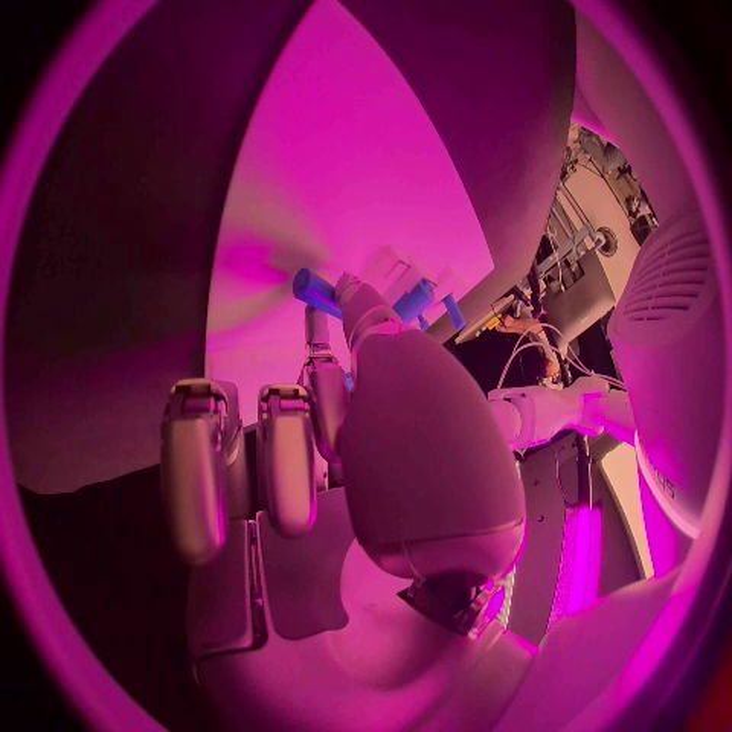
Please tell me the depth of the spot at pixel column 409, row 189 as seen from the camera. In inches, please. No need to be exact. Return JSON.
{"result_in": 4}
Depth estimate for the spot at pixel column 229, row 224, please. In inches, please. No need to be exact. Return JSON.
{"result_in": 3}
distance from the spot at pixel column 409, row 189 to the spot at pixel column 278, row 241? In inches, please. No need to be exact. Return JSON.
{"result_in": 3}
Estimate depth: the spot at pixel column 420, row 224. In inches, please. No need to be exact. Return JSON.
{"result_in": 5}
In this picture, how far from the camera is the spot at pixel column 278, row 241? In inches, please. No need to be exact. Return JSON.
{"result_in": 4}
